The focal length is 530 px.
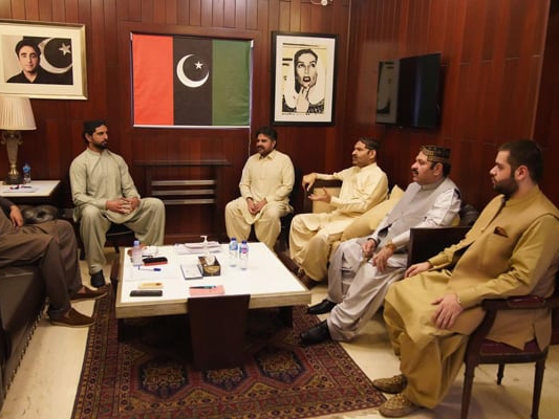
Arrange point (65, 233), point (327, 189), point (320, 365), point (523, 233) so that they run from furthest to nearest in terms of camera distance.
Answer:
point (327, 189) > point (65, 233) > point (320, 365) > point (523, 233)

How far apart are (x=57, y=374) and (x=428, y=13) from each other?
3410mm

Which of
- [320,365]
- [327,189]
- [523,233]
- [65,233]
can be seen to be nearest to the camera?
[523,233]

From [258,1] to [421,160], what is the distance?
2621mm

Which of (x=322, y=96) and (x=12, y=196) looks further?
(x=322, y=96)

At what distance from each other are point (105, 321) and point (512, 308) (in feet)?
7.94

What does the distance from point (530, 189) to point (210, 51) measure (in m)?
3.42

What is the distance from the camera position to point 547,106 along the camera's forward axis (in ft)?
9.45

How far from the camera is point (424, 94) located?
149 inches

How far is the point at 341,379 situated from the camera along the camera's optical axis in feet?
9.04

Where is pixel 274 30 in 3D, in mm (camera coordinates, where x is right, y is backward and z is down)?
(-50, -5043, -1709)

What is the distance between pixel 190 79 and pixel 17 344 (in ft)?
10.2

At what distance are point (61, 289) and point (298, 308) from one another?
5.08 ft

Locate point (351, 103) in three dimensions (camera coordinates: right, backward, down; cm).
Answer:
(71, -520, -105)

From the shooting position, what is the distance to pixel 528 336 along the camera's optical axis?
2.31m

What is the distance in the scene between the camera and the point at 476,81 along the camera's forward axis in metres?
3.35

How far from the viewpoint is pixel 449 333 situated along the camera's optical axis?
2.29 m

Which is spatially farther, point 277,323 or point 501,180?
point 277,323

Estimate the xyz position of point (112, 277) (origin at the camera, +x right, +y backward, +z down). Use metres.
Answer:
(-0.95, -2.99, 0.39)

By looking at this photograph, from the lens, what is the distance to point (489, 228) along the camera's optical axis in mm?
2484

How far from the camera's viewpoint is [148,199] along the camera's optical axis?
4391mm

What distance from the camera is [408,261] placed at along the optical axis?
9.85ft

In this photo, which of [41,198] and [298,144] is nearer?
[41,198]
